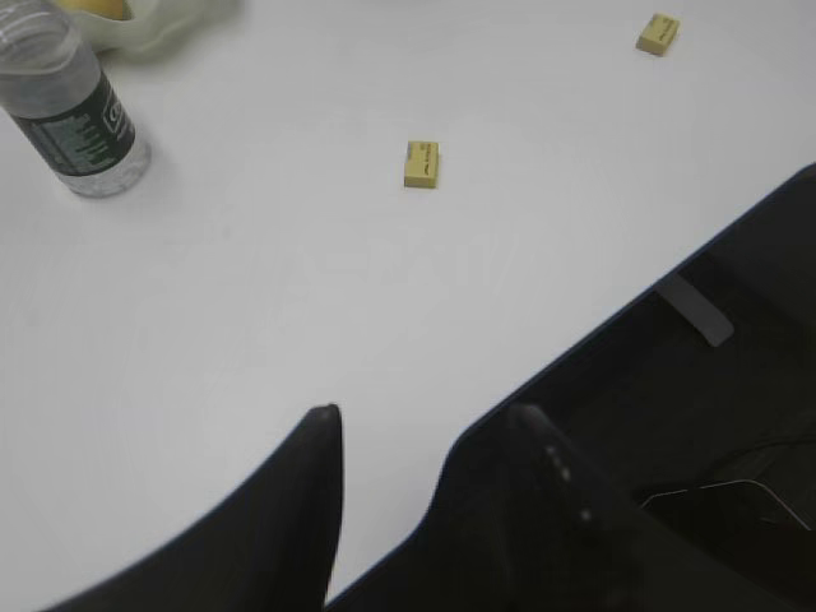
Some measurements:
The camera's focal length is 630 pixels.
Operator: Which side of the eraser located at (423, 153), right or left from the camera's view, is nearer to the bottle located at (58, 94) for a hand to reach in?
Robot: left
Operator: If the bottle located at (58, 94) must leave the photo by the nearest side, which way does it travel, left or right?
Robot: left
